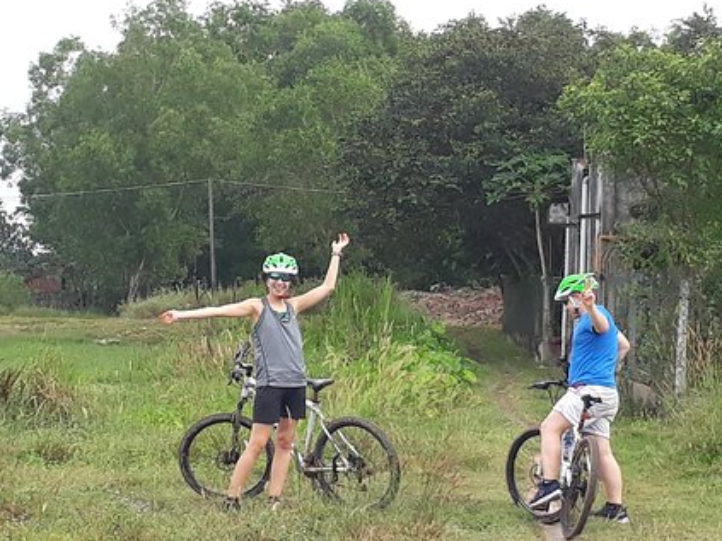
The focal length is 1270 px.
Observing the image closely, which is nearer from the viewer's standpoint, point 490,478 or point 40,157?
point 490,478

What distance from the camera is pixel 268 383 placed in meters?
8.13

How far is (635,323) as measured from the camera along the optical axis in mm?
14361

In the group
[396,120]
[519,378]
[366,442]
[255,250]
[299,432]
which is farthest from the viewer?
[255,250]

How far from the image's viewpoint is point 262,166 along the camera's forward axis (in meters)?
39.6

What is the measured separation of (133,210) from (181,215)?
1.65 m

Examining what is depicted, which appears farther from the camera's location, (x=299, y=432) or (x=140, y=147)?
(x=140, y=147)

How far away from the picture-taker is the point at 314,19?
53.4 metres

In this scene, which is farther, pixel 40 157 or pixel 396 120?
pixel 40 157

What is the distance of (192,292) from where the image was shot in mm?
40582

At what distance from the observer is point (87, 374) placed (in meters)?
17.7

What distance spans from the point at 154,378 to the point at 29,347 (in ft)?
31.0

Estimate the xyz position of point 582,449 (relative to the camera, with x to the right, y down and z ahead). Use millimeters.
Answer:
(1397, 1129, 8014)

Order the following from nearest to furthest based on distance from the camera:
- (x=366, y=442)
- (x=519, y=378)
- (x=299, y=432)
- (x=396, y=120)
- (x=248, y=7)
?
(x=366, y=442) < (x=299, y=432) < (x=519, y=378) < (x=396, y=120) < (x=248, y=7)

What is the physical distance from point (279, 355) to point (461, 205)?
1581 centimetres

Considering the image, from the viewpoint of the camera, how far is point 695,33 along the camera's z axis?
2674 centimetres

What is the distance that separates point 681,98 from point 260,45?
141ft

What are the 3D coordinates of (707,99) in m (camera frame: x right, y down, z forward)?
(3.59, -1.77, 13.19)

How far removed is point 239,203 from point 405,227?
56.5 feet

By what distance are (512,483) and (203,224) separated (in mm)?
37340

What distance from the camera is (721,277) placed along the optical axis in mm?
12798

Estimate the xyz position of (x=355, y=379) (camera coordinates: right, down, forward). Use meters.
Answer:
(-0.06, 1.22, 14.26)

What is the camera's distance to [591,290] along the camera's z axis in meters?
7.95
